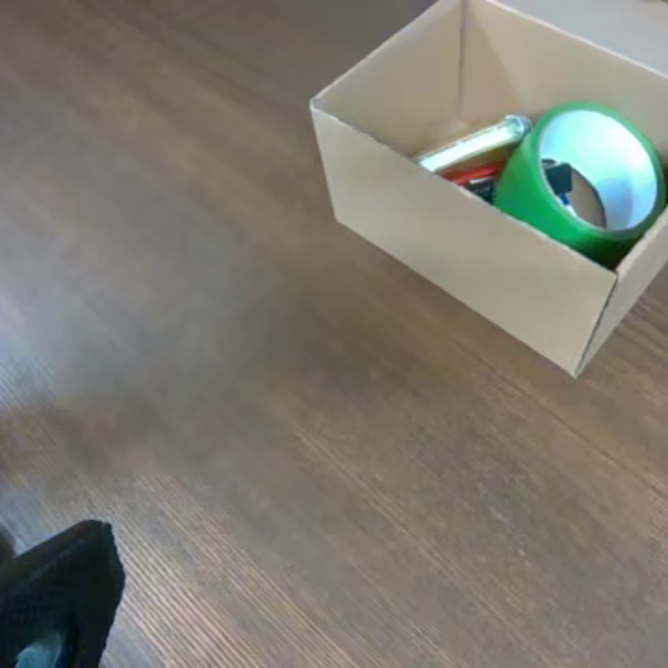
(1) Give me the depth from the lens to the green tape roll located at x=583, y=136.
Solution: I'd say 0.367 meters.
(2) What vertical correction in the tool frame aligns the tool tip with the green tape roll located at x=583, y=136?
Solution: That's 0.027 meters up, gripper frame.
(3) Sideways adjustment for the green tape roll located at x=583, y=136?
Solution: My estimate is 0.106 meters to the right.
